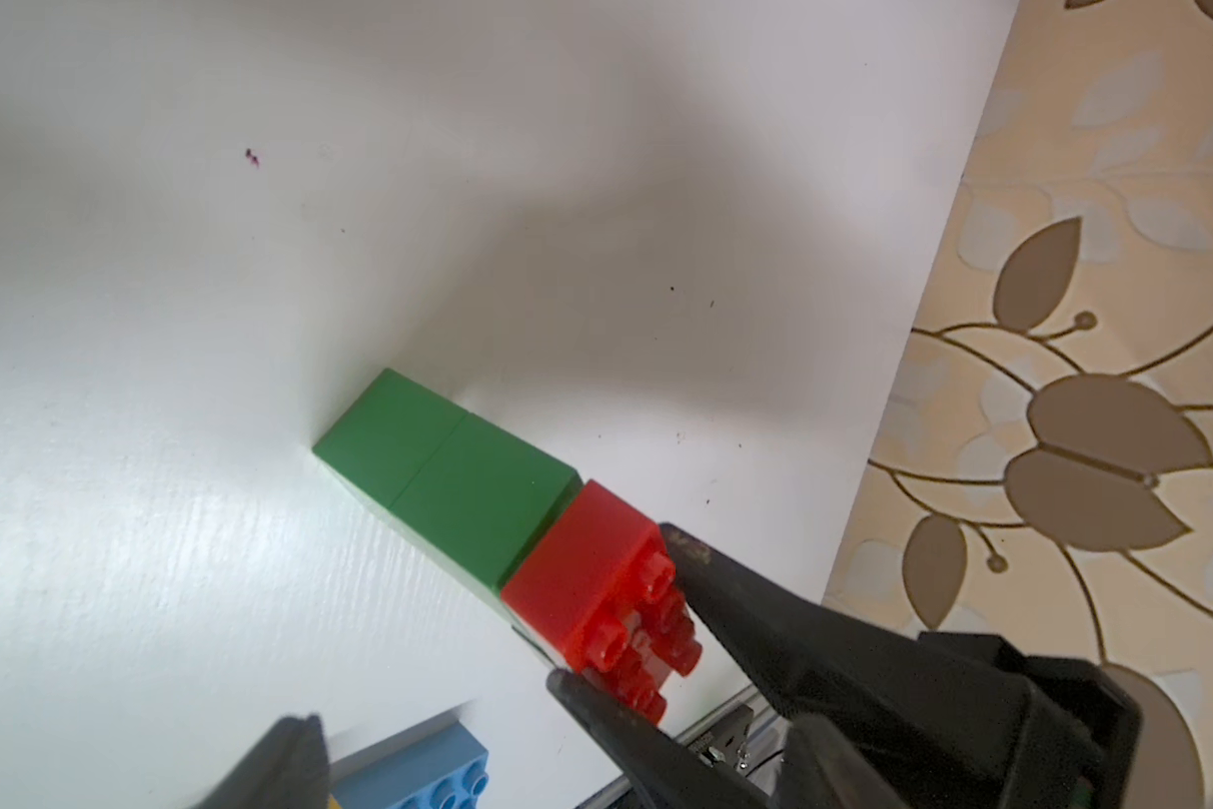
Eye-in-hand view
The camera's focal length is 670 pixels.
**Which lateral direction should the small green brick at pixel (400, 422) be displaced in so that it is horizontally centred in the frame, the camera remaining stationary?**
right

**Is the small green brick at pixel (400, 422) wider than what fits between fingers that open to 80 mm? Reply YES or NO.**
NO

